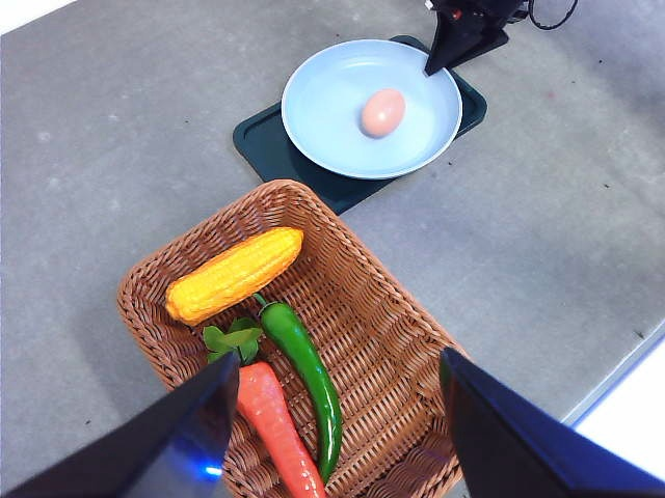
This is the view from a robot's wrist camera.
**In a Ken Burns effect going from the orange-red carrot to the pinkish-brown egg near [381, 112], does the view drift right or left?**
right

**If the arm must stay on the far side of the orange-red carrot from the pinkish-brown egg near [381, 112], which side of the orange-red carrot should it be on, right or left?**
left

